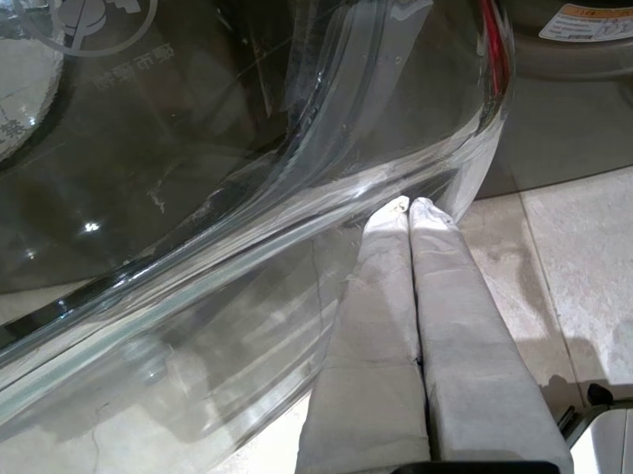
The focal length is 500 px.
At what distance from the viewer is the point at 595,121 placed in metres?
0.597

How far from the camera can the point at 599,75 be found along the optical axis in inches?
19.99

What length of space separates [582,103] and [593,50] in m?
0.068

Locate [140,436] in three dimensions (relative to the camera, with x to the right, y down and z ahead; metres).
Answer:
(-0.245, 0.279, 0.710)

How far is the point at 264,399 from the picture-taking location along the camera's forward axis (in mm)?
713

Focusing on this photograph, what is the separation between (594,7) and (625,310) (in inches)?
17.94

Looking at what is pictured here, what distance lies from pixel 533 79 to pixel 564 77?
37 millimetres

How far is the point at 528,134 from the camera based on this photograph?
60.1 centimetres

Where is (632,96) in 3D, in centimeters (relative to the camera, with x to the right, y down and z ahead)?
(37.2, -16.6, 55.8)

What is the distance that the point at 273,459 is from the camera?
0.689 meters

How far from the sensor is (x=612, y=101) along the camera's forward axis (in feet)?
1.840

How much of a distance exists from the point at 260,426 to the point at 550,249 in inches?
20.15

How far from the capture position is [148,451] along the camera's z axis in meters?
0.702

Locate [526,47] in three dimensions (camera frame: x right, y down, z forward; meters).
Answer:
(0.211, -0.190, 0.485)

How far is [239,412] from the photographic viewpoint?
0.710 m

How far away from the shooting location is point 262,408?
0.710 m
